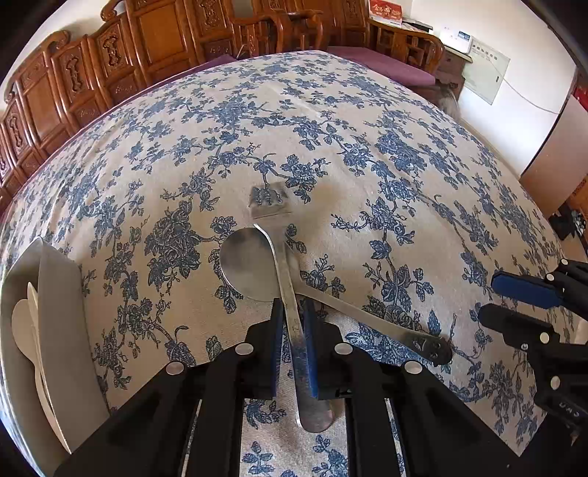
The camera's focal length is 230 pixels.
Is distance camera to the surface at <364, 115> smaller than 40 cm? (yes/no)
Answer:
yes
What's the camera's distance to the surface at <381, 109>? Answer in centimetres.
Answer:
24.8 cm
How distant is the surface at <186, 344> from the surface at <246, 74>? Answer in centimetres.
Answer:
43.3 cm
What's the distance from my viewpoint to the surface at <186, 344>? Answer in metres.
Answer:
0.119 m
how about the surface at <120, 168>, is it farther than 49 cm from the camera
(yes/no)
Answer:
no
